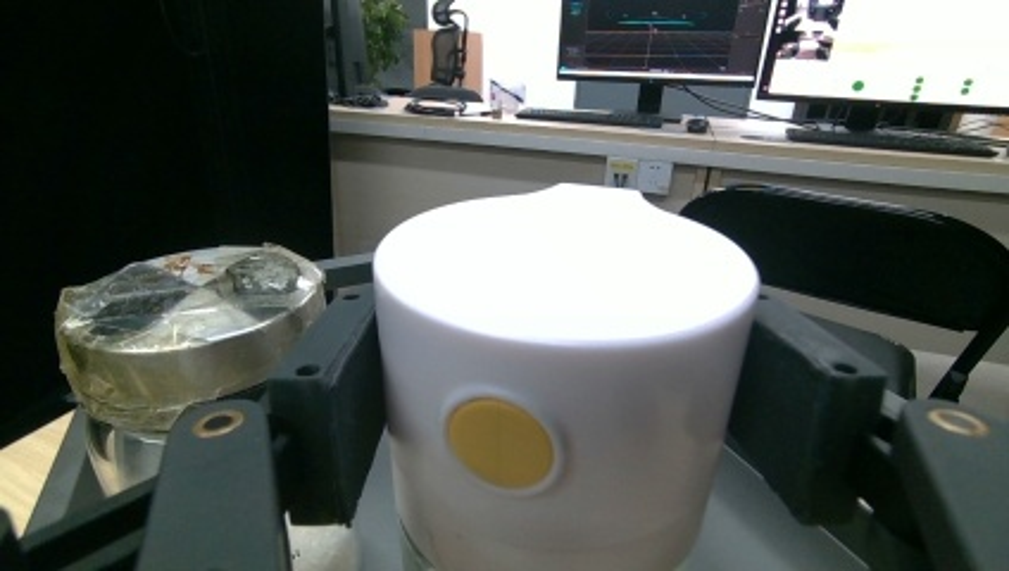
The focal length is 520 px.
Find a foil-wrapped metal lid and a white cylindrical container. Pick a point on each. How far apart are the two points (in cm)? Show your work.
Foil-wrapped metal lid: at (177, 331), depth ≈ 12.9 cm
White cylindrical container: at (565, 298), depth ≈ 6.9 cm
Offset across the image ≈ 9.1 cm
Depth offset = 12.9 - 6.9 = 6.0 cm
Total distance = √(offset across the image² + depth offset²) = √(9.1² + 6.0²) = 10.9 cm
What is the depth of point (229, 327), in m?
0.12
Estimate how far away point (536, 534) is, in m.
0.07
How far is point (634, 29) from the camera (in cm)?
162.6
